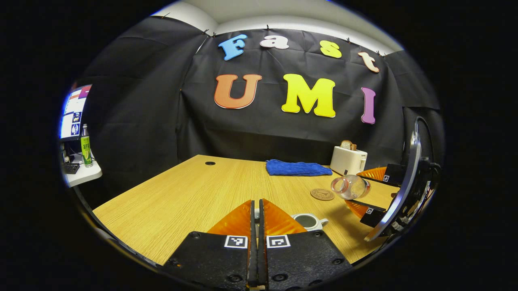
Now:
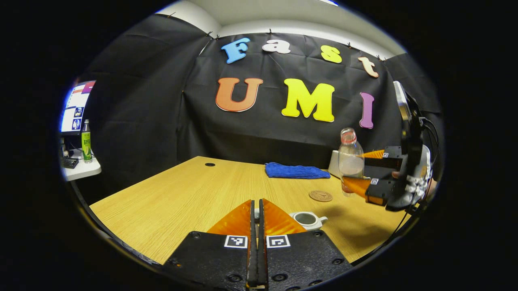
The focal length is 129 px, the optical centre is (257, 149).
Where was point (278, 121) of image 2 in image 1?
[278, 118]
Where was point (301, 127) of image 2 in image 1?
[302, 122]
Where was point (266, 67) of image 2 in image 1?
[265, 63]
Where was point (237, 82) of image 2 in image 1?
[236, 78]
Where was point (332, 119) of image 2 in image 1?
[333, 115]
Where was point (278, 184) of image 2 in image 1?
[279, 183]
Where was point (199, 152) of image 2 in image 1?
[199, 151]
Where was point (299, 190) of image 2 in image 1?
[300, 189]
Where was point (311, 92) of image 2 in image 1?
[311, 87]
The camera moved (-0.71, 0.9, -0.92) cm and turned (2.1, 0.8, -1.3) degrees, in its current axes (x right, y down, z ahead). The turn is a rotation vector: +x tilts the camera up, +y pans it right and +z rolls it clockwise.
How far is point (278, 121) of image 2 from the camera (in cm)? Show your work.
Same point in image 1: (278, 118)
Lens distortion: too large to triangulate
Depth by eye ≈ 76.9 cm
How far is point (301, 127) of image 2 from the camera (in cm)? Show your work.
Same point in image 1: (302, 122)
Lens distortion: too large to triangulate
Depth by eye ≈ 75.4 cm
